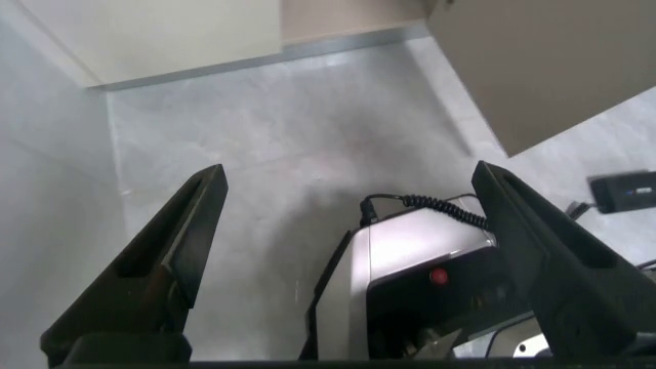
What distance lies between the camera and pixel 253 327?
29.74 inches

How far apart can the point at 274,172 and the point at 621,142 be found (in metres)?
0.992

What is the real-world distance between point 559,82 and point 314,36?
0.516m

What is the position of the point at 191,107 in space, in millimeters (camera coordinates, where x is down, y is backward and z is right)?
(-212, -855, -350)

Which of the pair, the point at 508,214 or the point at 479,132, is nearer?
the point at 508,214

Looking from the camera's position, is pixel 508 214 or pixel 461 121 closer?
pixel 508 214

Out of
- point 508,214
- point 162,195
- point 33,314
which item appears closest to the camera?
point 508,214

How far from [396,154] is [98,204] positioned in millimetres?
706

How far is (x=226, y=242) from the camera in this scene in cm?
79.0

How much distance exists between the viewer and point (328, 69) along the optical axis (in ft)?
3.035

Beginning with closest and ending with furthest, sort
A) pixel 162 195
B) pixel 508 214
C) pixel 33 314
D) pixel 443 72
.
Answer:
pixel 508 214 < pixel 33 314 < pixel 162 195 < pixel 443 72

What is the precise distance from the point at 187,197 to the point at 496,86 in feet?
2.377

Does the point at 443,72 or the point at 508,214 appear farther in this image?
the point at 443,72

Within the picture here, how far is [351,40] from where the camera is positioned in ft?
2.991

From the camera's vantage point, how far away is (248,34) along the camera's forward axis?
70.2 cm

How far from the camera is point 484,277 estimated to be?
0.561 m

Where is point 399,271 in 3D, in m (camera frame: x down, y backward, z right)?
(0.135, -0.556, 0.119)

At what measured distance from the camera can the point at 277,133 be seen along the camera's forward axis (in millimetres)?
866

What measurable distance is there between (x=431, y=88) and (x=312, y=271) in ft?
1.963

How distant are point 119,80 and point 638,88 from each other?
928mm

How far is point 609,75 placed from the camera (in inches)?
19.20

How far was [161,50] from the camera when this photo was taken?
2.208 feet

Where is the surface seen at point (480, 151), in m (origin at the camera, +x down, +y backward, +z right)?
(-0.105, -0.906, 0.415)
